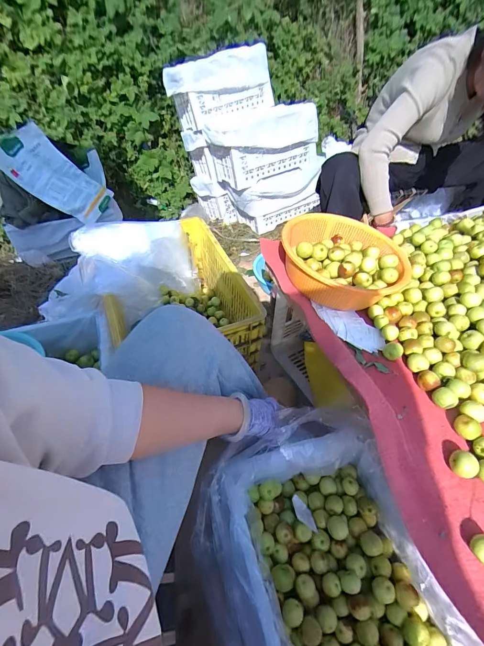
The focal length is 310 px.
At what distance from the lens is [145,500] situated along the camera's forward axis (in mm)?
387

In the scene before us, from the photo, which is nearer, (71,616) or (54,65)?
(71,616)

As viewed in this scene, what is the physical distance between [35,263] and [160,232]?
67.5 cm

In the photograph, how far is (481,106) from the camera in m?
0.97

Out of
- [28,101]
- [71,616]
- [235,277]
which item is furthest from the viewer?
[28,101]

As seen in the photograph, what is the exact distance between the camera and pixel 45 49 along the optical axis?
1.29 m

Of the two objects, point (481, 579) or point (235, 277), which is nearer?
point (481, 579)

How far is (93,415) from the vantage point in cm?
32.5

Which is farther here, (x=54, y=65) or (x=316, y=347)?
(x=54, y=65)

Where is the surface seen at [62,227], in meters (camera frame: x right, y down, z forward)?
(-0.723, -0.386, 1.251)

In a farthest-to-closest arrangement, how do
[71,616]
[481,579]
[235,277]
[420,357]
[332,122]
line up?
[332,122] → [235,277] → [420,357] → [481,579] → [71,616]

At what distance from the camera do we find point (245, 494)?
0.54 meters

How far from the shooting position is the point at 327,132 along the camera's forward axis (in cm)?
210.6

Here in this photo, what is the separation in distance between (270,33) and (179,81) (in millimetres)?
738

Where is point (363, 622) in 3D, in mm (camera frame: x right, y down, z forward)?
(192, 472, 490)

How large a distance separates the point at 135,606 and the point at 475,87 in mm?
1360

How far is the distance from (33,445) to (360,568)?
0.56 m

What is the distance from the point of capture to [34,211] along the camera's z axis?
1.24 meters

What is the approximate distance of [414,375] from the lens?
0.55 metres

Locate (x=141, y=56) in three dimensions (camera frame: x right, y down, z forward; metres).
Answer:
(-0.465, -1.232, 1.437)

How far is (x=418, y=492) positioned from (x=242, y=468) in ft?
0.90

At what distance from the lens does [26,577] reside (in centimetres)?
17.6

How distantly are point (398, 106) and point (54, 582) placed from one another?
1.23 m
